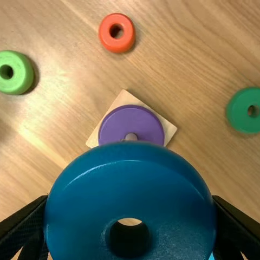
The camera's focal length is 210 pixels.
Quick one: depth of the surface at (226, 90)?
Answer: 26.9 centimetres
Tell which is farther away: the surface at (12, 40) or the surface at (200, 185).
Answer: the surface at (12, 40)
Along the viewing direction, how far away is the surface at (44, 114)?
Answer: 27.6 centimetres
